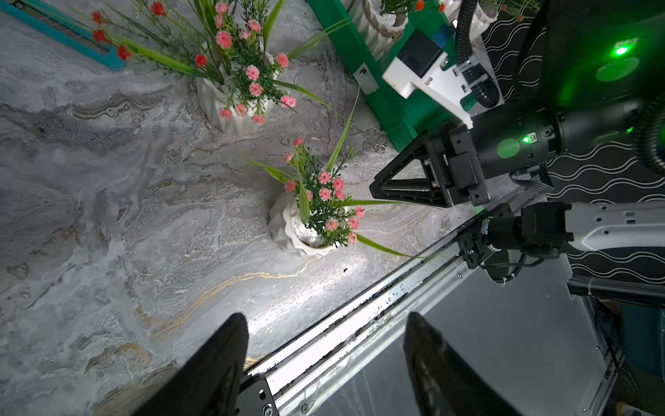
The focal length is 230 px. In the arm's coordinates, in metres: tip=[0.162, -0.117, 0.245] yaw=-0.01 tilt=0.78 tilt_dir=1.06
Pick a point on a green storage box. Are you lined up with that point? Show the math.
Green storage box: pixel (389, 104)
Spot straight below the gripper: (251, 272)
Gap right in the picture ≈ 0.201 m
Gap up in the picture ≈ 0.249 m
Picture right, in the arm's axes = (cos(yaw), sin(yaw)) = (cos(-0.01), sin(-0.01)) = (1.000, -0.010)
Picture up, in the arm's axes = (-sin(yaw), cos(yaw)) = (0.010, 1.000)
Move = gap right × picture right + gap up × picture up = 0.201 × (1.000, -0.010) + 0.249 × (0.010, 1.000) = (0.203, 0.247) m
Goal = tip + move = (0.162, -0.117) + (0.203, 0.247) = (0.365, 0.130) m
Length of the move = √(0.203² + 0.247²) = 0.320 m
Lined up (within 0.02 m)? 0.320 ≥ 0.02, so no
